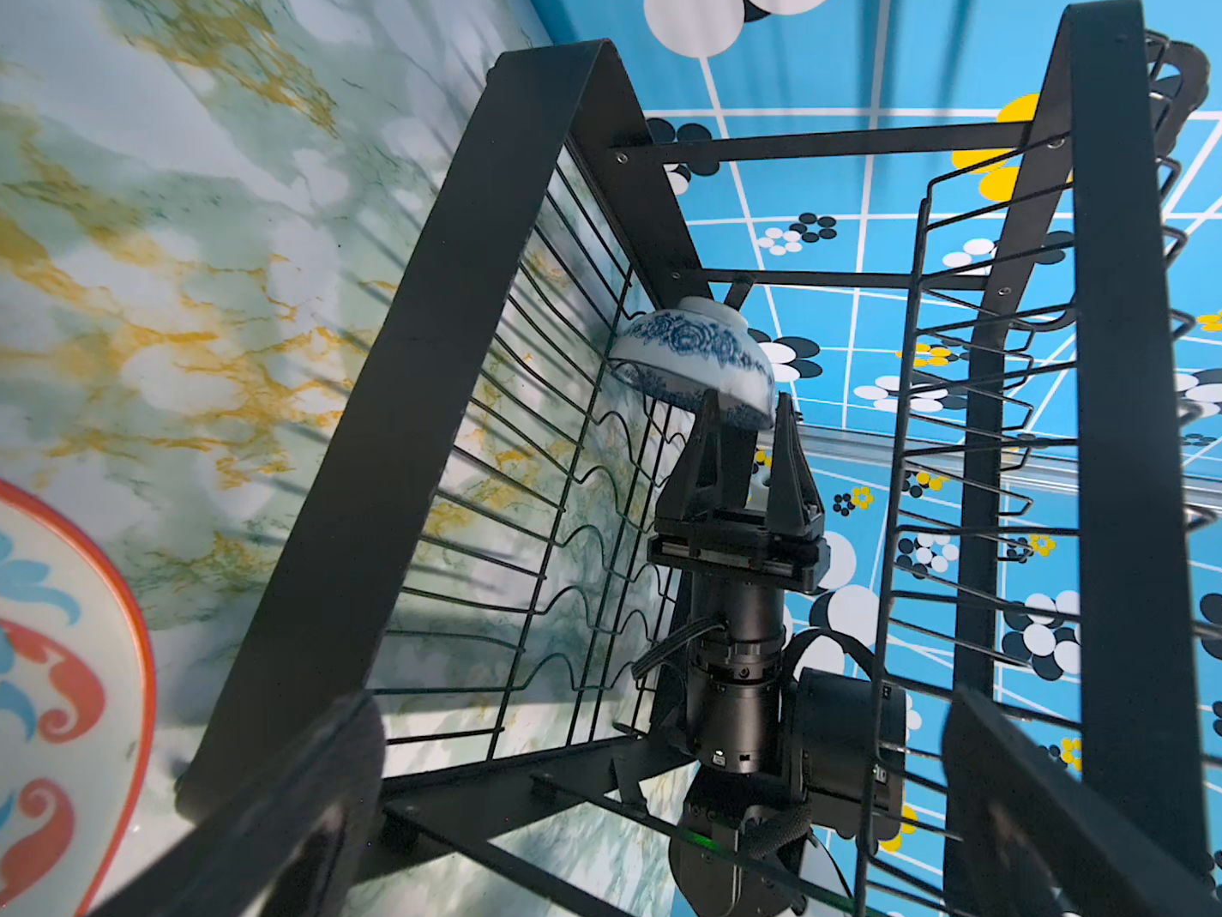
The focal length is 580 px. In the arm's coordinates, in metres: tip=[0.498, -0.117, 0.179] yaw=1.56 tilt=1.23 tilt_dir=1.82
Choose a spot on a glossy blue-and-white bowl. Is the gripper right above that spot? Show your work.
Glossy blue-and-white bowl: at (693, 352)
Going straight down, the gripper lands at: (72, 557)
Offset right in the picture ≈ 0.254 m
Offset up in the picture ≈ 0.018 m
Picture right, in the arm's axes = (cos(yaw), sin(yaw)) = (cos(1.56), sin(1.56)) = (0.011, 1.000)
Picture up, in the arm's axes = (-sin(yaw), cos(yaw)) = (-1.000, 0.011)
Move = offset right × picture right + offset up × picture up = 0.254 × (0.011, 1.000) + 0.018 × (-1.000, 0.011) = (-0.015, 0.254) m
Target = tip + move = (0.498, -0.117) + (-0.015, 0.254) = (0.483, 0.137) m
Length of the move = √((-0.015)² + 0.254²) = 0.254 m
Lined up (within 0.02 m)? 0.254 ≥ 0.02, so no
